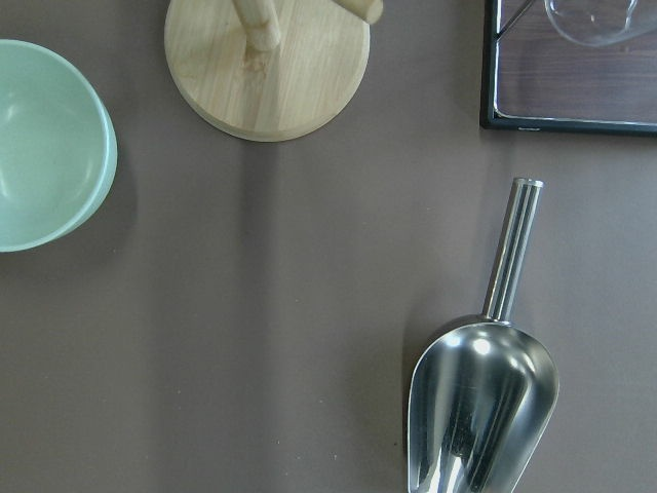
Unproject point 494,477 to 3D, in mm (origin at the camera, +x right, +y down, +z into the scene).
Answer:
(117, 165, 337)

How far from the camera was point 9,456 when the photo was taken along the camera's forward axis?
352 mm

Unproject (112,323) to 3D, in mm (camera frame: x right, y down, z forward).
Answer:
(-162, 58, 353)

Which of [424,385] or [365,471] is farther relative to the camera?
[365,471]

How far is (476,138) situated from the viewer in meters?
0.355

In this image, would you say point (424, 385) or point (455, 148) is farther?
point (455, 148)

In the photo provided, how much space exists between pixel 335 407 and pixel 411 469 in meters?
0.070

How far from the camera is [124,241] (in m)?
0.354

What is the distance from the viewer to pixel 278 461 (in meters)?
0.353

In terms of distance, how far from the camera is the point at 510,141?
35.5 centimetres

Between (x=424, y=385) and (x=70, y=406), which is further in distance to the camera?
(x=70, y=406)

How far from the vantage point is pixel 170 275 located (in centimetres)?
35.4

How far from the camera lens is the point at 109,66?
354mm

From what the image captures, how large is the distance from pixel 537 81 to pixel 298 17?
182mm

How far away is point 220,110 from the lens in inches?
13.56

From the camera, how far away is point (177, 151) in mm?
354

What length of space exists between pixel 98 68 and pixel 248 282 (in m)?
0.196

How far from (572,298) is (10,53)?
420 millimetres

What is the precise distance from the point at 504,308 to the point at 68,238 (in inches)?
12.40

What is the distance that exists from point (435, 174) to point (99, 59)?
266mm

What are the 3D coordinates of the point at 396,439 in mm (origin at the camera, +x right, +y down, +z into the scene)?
(50, 144, 353)
